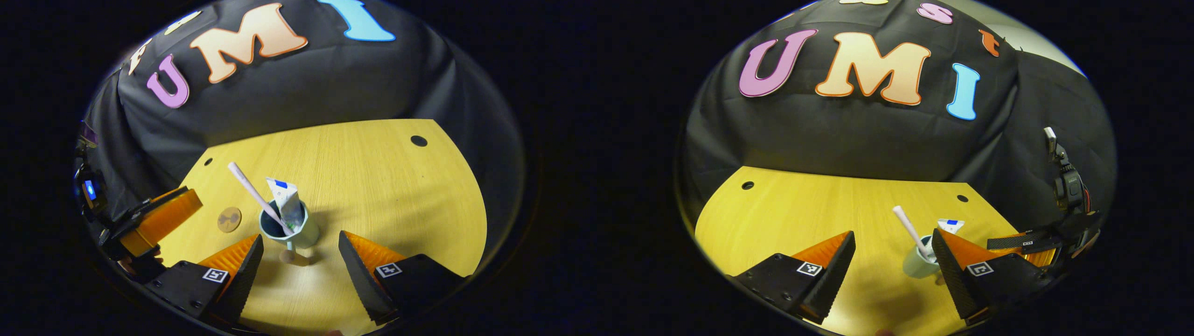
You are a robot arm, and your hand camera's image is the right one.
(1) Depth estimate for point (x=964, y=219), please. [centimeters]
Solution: 48cm
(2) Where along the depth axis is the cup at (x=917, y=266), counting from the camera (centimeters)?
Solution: 23cm
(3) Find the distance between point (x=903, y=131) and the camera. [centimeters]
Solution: 56cm
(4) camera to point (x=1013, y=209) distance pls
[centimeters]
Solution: 60cm
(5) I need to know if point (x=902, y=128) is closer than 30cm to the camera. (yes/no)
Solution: no
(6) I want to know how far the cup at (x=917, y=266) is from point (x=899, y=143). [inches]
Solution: 19in
